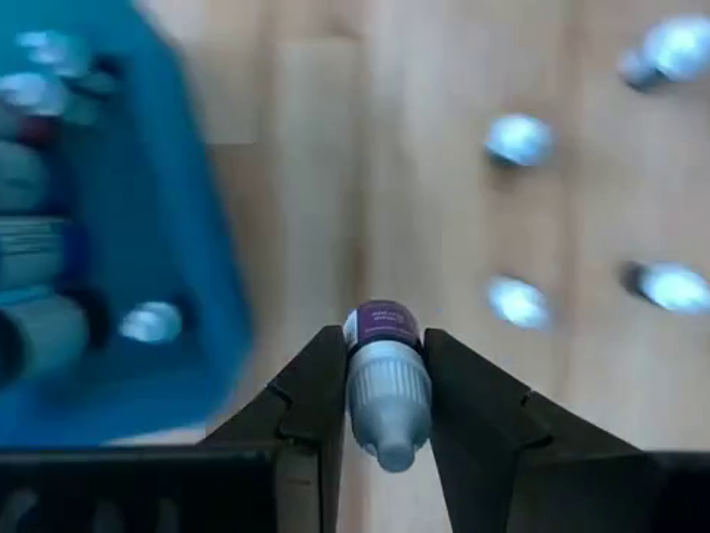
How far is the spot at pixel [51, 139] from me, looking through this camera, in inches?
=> 8.9
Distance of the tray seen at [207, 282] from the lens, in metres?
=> 0.229
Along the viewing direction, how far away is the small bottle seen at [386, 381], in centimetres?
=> 8.2
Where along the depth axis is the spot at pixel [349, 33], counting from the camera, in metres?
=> 0.229
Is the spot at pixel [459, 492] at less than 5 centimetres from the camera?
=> no
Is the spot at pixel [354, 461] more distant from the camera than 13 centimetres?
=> yes
